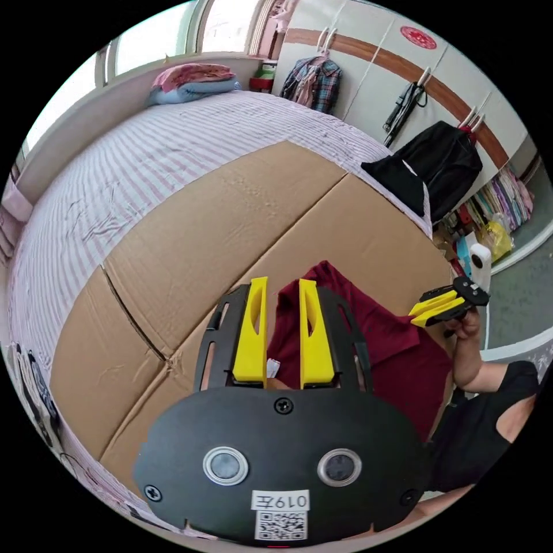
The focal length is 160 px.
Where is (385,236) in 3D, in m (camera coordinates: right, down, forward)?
(0.429, -0.179, 0.563)

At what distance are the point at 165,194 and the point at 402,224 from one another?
1.05m

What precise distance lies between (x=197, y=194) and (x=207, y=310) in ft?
1.29

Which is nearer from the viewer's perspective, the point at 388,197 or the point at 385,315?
the point at 385,315

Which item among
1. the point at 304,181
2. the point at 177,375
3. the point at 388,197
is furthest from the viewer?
the point at 388,197

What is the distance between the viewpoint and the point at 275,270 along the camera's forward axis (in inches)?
16.95

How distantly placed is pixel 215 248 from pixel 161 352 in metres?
0.31

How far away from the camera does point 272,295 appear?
1.326ft

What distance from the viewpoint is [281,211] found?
0.50 meters

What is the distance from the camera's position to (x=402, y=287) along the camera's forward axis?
49.5 centimetres

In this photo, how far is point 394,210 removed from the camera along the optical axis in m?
0.65

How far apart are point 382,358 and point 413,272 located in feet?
1.29

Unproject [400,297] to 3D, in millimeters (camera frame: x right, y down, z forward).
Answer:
(424, 59, 479)

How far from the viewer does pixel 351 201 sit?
59.1cm

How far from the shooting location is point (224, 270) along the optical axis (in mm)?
406

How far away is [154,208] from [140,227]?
8.6 centimetres

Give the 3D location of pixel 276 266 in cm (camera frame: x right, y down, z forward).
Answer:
(-0.9, -3.7, 43.5)

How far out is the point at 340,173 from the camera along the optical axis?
2.161ft

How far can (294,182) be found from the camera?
564mm

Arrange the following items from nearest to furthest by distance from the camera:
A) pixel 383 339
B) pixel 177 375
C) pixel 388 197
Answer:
pixel 177 375 → pixel 383 339 → pixel 388 197

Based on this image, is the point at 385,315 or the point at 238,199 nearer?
the point at 385,315

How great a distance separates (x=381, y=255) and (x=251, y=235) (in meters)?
0.46

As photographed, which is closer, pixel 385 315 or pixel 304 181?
pixel 385 315
